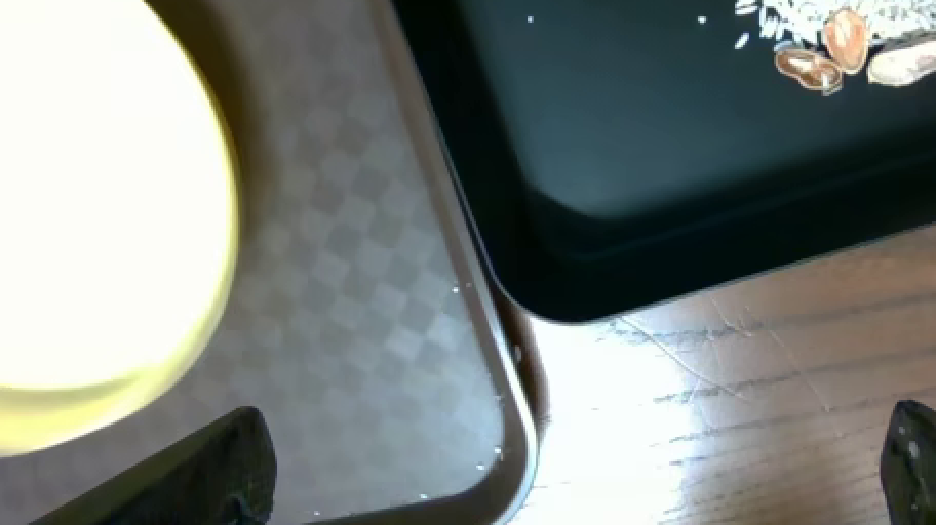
The side offset from the fingertips to the black tray at x=664, y=173 works out to 0.033 m right.
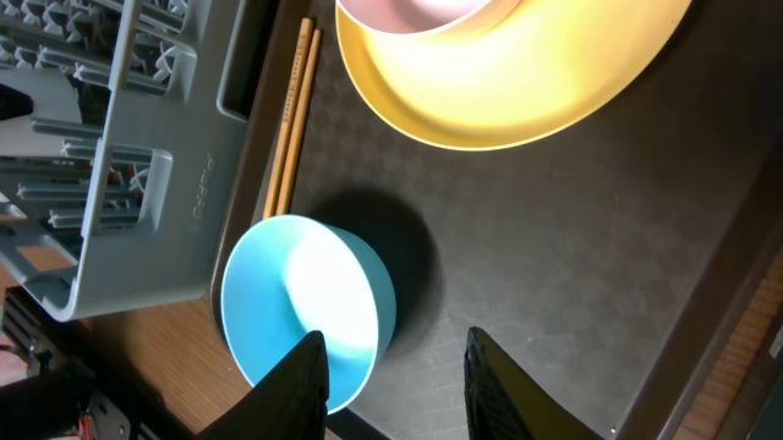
The side offset from the fingertips to the round yellow plate at x=485, y=92 works out to 0.054 m right.
